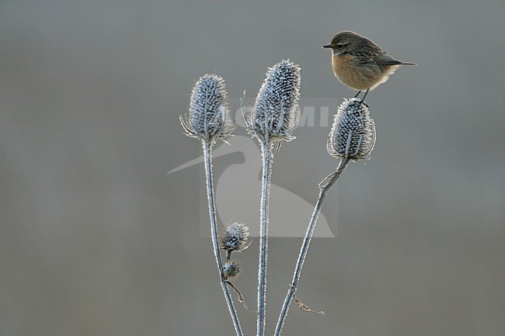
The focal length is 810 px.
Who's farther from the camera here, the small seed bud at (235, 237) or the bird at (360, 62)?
the bird
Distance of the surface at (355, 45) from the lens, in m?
1.071 m
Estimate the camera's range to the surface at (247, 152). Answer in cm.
116.1 cm
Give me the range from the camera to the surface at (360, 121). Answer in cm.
88.5 cm
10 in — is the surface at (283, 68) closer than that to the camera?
no
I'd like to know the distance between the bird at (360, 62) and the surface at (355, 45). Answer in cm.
2.4 cm
